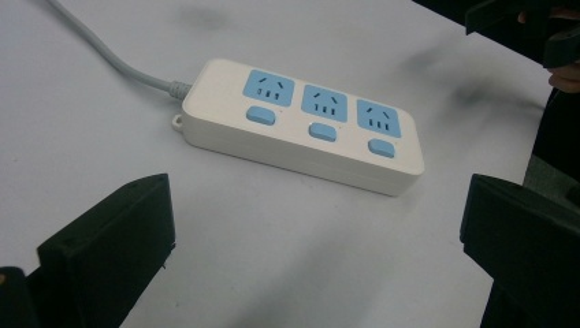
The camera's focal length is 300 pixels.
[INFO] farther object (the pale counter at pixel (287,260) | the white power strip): the white power strip
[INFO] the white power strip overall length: 165 mm
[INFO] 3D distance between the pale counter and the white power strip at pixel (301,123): 88 mm
